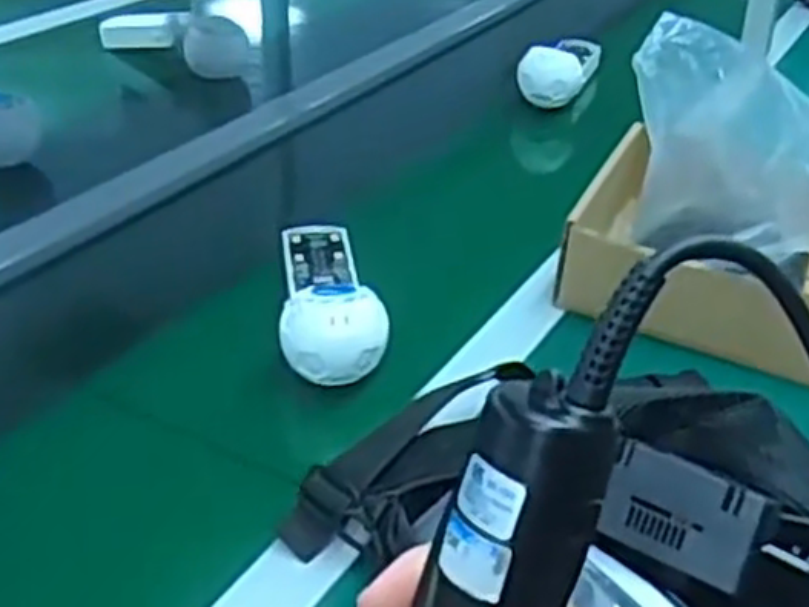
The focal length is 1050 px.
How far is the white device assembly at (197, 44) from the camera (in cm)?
109.1
